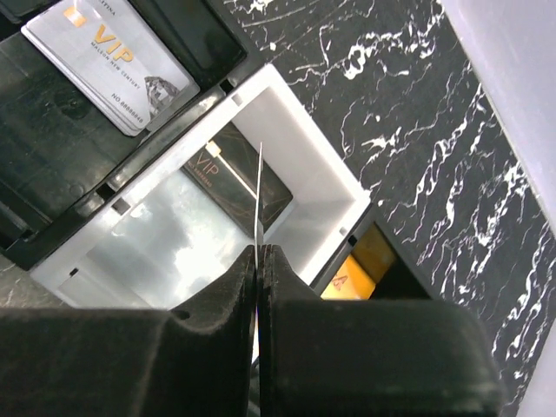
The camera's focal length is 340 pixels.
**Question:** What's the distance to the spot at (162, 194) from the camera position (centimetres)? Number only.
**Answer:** 25.0

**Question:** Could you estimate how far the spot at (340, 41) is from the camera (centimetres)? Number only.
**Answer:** 34.1

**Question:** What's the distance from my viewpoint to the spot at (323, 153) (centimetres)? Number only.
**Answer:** 22.7

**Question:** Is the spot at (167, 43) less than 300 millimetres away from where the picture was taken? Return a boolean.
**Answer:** True

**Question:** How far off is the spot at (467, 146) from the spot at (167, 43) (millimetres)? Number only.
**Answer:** 387

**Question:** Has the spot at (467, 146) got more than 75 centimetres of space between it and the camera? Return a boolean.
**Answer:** False

